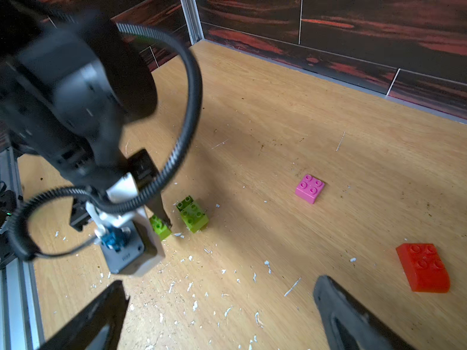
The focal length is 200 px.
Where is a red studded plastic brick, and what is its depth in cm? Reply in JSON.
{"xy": [423, 266], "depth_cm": 22.5}
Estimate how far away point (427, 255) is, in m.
0.233
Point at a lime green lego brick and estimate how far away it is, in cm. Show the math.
Position in the image: (194, 217)
Opposite edges: (185, 207), (202, 227)
Size in the image = √((202 - 185)² + (227 - 207)²) = 26 px
Physical size ≈ 4.1 cm
Distance = focal length × physical size / size in the image = 200 × 4.1 / 26 = 31.5 cm
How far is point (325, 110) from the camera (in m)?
0.423
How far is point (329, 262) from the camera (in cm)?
26.7
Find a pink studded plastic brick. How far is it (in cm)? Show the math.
Position in the image: (309, 189)
Opposite edges: (303, 198), (315, 178)
Size in the image = √((315 - 303)² + (198 - 178)²) = 23 px
Physical size ≈ 3.6 cm
Distance = focal length × physical size / size in the image = 200 × 3.6 / 23 = 31.3 cm
